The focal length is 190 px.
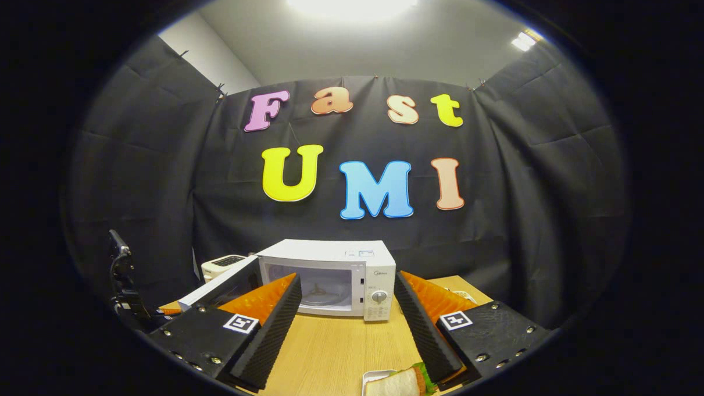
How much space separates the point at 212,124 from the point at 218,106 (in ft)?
0.580

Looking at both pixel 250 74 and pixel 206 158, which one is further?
pixel 250 74

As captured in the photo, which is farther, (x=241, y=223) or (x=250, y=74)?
(x=250, y=74)

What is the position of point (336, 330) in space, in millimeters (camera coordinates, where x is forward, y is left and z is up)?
(397, 41, -423)

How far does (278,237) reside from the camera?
82.8 cm

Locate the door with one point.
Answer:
(219, 284)

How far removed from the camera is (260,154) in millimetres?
879

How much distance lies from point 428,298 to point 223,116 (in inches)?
55.04

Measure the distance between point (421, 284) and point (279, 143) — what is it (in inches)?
38.35

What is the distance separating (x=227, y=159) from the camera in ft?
2.835

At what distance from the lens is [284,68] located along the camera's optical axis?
1810mm

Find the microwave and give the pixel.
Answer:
(345, 275)

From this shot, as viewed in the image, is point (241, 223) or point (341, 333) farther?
point (241, 223)

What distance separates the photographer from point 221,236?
78.9 cm

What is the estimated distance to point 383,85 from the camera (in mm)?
974

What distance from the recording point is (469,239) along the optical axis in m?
0.793

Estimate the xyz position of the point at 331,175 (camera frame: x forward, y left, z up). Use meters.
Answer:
(0.880, 0.097, 0.123)

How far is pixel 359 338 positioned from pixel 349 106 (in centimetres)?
116.6

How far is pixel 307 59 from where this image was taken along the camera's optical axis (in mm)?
1689
